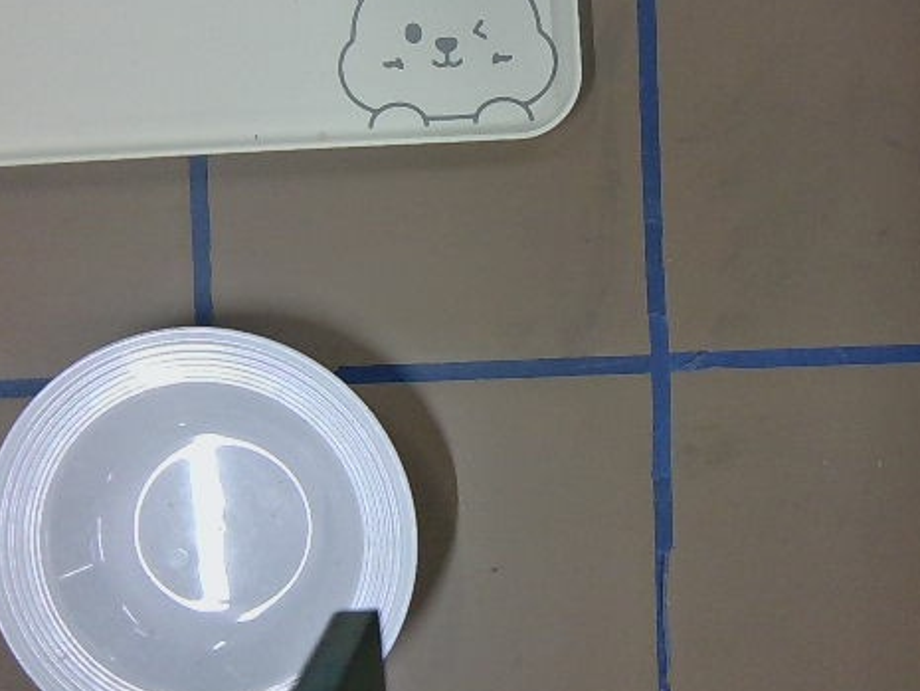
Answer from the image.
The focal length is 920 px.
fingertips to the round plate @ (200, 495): 40.1 cm
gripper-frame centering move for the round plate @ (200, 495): left by 22.1 cm, down by 8.7 cm
